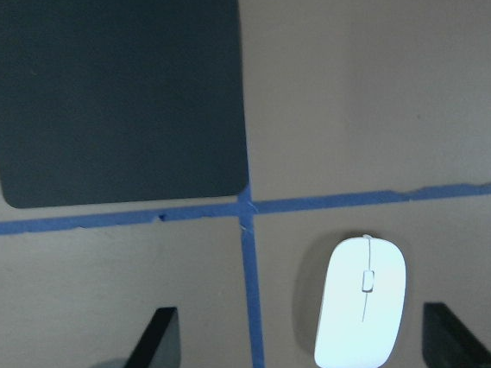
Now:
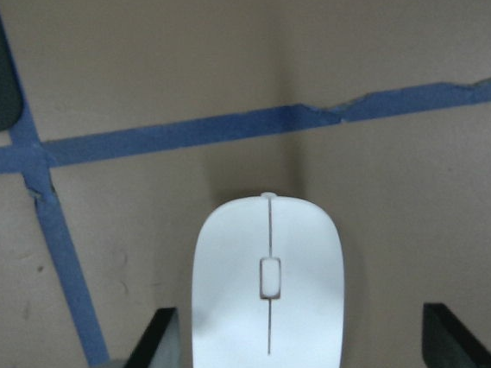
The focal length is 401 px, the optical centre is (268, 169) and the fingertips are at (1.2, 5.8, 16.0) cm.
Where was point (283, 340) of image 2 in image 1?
[371, 314]
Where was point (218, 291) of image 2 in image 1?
[339, 286]
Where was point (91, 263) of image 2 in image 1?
[263, 265]
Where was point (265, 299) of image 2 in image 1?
[364, 292]
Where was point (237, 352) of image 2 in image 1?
[345, 319]
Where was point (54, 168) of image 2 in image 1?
[256, 215]
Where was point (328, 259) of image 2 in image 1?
[398, 273]
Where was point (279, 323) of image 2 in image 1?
[370, 305]
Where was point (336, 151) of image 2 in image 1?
[405, 215]
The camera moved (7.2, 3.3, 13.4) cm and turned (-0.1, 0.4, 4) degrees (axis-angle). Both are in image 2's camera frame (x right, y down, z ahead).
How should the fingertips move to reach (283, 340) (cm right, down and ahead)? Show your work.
Same point in image 1: (371, 314)
Lens distortion: small
Corrected for the turn = (371, 314) rotated by (0.1, -0.4, -4) degrees = (378, 306)
Shift in x = 378 - 283 = 95 px
Pixels from centre = 378 - 268 = 110 px
Depth = (focal length · move right - pixels from centre · move ahead) / shift = (401 · 7.2 - 110 · 13.4) / 95 = (2887.2 - 1474) / 95 = 1413.2 / 95 = 14.9 cm
Right of the camera = (x - centre x) · depth / focal length = (283 - 268) · 14.9 / 401 = 0.6 cm
Down from the camera = (y - centre y) · depth / focal length = (340 - 169) · 14.9 / 401 = 6.4 cm
From the fingertips = (right, down, depth) - fingertips = (0.6, 6.4, 14.9) - (1.2, 5.8, 16.0) = (-0.6, 0.6, -1.1) cm
If I closed now, would that point be between the fingertips? yes
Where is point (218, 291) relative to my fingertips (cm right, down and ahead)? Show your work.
Same point in image 1: (339, 286)
Lens distortion: small
Corrected for the turn = (339, 286) rotated by (0.1, -0.4, -4) degrees = (344, 280)
Shift in x = 344 - 218 = 126 px
Pixels from centre = 344 - 268 = 76 px
Depth = (focal length · move right - pixels from centre · move ahead) / shift = (401 · 7.2 - 76 · 13.4) / 126 = (2887.2 - 1018.4) / 126 = 1868.8 / 126 = 14.8 cm
Right of the camera = (x - centre x) · depth / focal length = (218 - 268) · 14.8 / 401 = -1.8 cm
Down from the camera = (y - centre y) · depth / focal length = (291 - 169) · 14.8 / 401 = 4.5 cm
From the fingertips = (right, down, depth) - fingertips = (-1.8, 4.5, 14.8) - (1.2, 5.8, 16.0) = (-3.0, -1.3, -1.2) cm
If I closed now, would that point be between the fingertips? maybe
